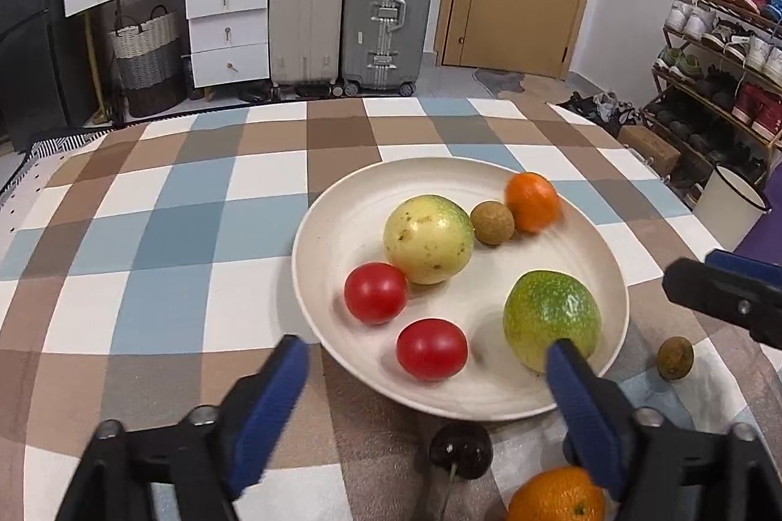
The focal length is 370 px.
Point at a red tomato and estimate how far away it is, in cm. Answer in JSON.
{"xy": [432, 349], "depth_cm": 15.6}
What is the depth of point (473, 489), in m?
0.135
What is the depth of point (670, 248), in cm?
28.1
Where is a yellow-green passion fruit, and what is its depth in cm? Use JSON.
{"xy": [428, 247], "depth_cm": 18.1}
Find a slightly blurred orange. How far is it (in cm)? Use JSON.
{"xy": [533, 202], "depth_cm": 23.3}
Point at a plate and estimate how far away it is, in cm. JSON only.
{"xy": [341, 220], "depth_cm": 23.1}
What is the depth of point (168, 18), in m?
1.041
